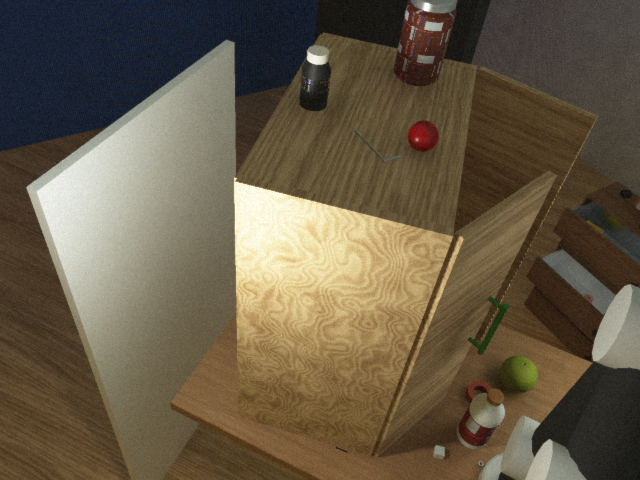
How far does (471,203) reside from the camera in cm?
115.1

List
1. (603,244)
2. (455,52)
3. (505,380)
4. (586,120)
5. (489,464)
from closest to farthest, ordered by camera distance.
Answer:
(586,120)
(489,464)
(505,380)
(603,244)
(455,52)

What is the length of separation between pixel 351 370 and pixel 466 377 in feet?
1.476

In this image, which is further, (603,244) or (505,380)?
(603,244)

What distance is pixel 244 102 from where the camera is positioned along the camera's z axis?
337.3 centimetres

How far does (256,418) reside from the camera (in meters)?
1.153

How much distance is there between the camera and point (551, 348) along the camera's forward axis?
136.4cm

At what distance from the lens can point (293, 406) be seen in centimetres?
107.9

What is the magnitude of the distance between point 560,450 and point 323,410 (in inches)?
18.07

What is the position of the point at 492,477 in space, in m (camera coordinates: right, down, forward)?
(0.331, 0.455, 1.095)

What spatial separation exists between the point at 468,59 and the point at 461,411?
1.567 meters

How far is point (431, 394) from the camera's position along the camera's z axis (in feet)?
3.688

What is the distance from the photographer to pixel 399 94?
2.962 ft

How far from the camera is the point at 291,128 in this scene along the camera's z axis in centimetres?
81.2

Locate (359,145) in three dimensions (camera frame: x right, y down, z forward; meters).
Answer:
(0.055, -0.132, 0.799)

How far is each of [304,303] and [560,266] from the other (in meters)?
1.760

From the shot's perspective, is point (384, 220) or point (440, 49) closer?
point (384, 220)
